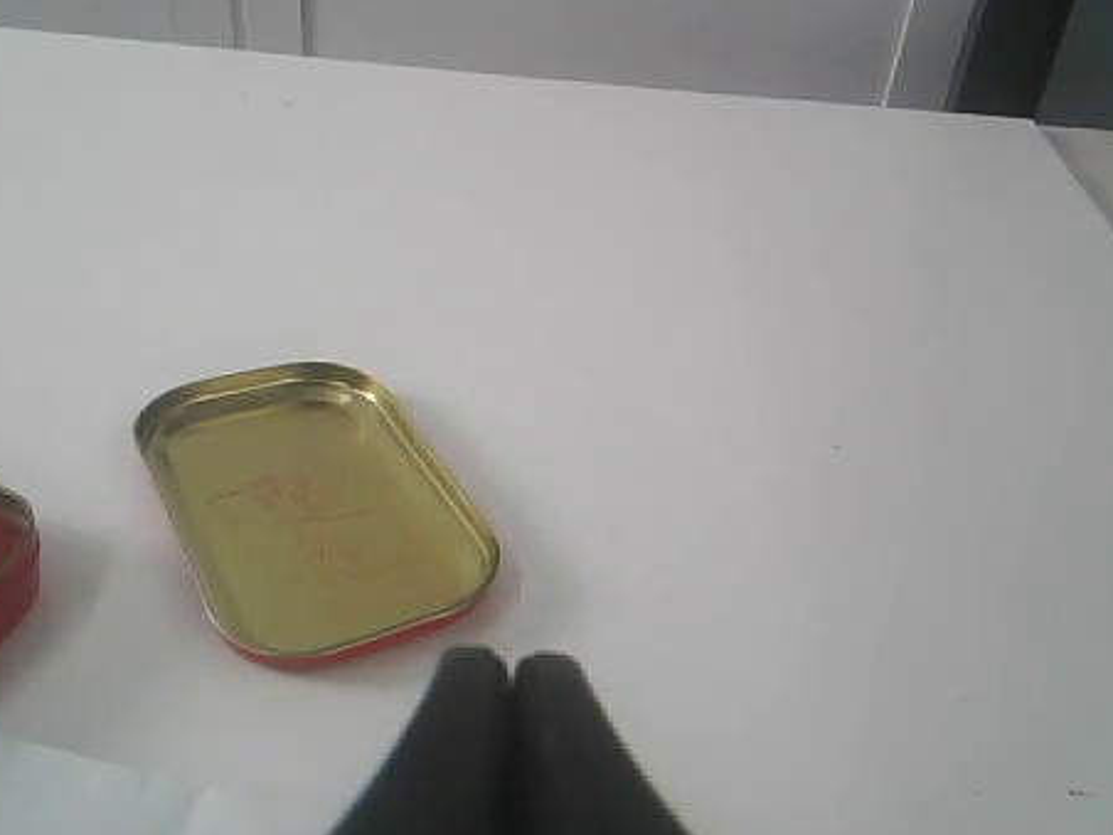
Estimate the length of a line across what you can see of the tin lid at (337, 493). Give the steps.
Real size ≈ 8.9 cm
Edge pixels: (187, 555), (431, 455)
Apparent size = √((431 − 187)² + (555 − 455)²) = 264 px
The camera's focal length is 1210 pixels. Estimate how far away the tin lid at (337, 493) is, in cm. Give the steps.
Depth = focal length × real size / apparent size = 1210 × 8.9 / 264 = 40.8 cm
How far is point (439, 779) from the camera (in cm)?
8.4
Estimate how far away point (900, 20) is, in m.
0.780
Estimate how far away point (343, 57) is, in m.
0.823
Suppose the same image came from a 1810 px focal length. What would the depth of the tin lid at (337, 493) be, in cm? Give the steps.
Depth = focal length × real size / apparent size = 1810 × 8.9 / 264 = 61.0 cm
